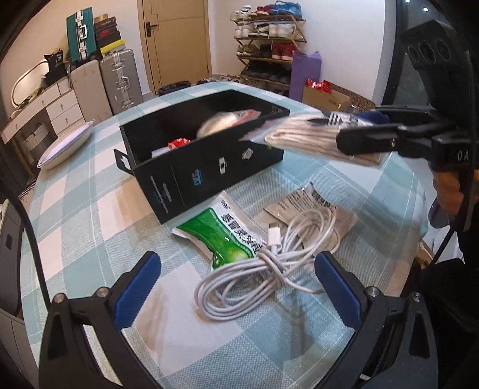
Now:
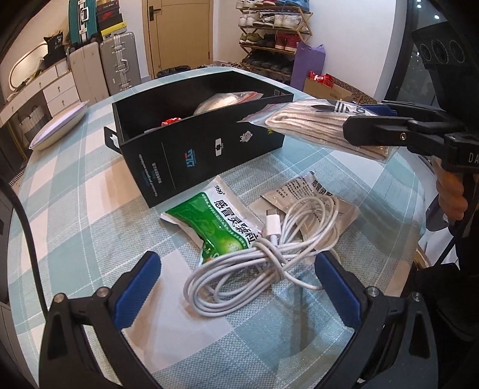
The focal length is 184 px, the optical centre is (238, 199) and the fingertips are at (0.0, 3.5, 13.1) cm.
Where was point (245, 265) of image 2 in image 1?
[249, 272]
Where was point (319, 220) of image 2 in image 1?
[319, 229]
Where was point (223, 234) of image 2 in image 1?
[231, 246]
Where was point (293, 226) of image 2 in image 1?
[295, 237]
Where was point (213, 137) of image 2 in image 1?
[217, 157]
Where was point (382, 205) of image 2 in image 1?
[381, 209]
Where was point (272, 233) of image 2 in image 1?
[272, 244]
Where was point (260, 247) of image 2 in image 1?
[261, 257]
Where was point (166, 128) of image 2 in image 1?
[174, 151]
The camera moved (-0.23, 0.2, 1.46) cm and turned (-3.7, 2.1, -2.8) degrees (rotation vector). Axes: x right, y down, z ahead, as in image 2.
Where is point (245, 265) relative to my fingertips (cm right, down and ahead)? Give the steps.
In image 1: (249, 272)
Lens distortion: small
Corrected for the turn = (249, 272) rotated by (3.7, -2.1, 2.8) degrees = (239, 259)
Shift in x = 239 - 245 = -6 px, too small to triangulate
Depth: about 10.7 cm
Right of the camera: about 0.4 cm
Down from the camera: about 4.0 cm
Offset = (right, down, depth) - fingertips = (0.4, 4.0, 10.7) - (0.0, 3.5, 13.1) = (0.4, 0.5, -2.4) cm
Between the fingers? yes
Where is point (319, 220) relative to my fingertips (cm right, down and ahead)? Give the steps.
In image 1: (319, 229)
Lens distortion: small
Corrected for the turn = (319, 229) rotated by (3.7, -2.1, 2.8) degrees = (309, 220)
Shift in x = 309 - 319 = -10 px
Pixels from centre = 309 - 238 = 71 px
Depth = (focal length * move right - pixels from centre * move ahead) / shift = (184 * (-0.23) - 71 * 1.46) / (-10) = (-42.32 - 103.66) / (-10) = -145.98 / (-10) = 14.6 cm
Right of the camera: about 7.0 cm
Down from the camera: about 1.9 cm
Offset = (right, down, depth) - fingertips = (7.0, 1.9, 14.6) - (0.0, 3.5, 13.1) = (7.0, -1.6, 1.5) cm
Between the fingers? no
